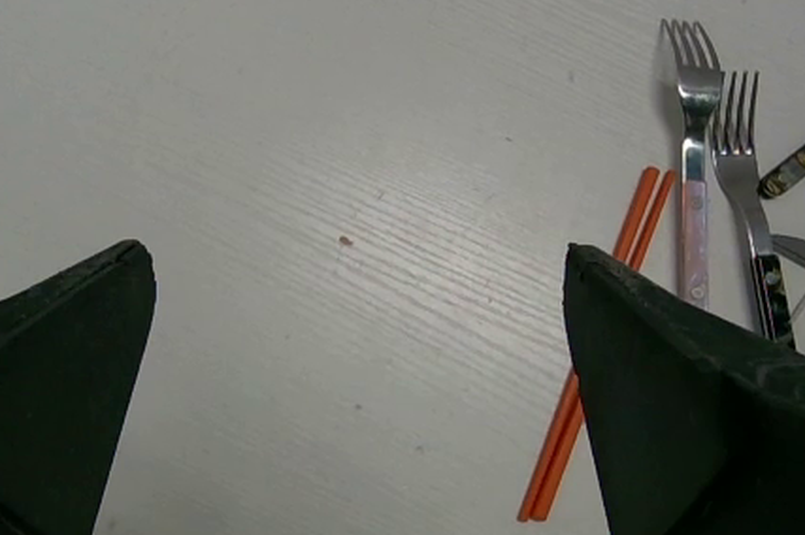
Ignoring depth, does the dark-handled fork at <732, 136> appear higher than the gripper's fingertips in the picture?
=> yes
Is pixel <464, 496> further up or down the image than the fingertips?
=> down
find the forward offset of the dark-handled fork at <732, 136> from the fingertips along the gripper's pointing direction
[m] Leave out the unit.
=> 0.188
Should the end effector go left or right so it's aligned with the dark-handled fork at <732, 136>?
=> right
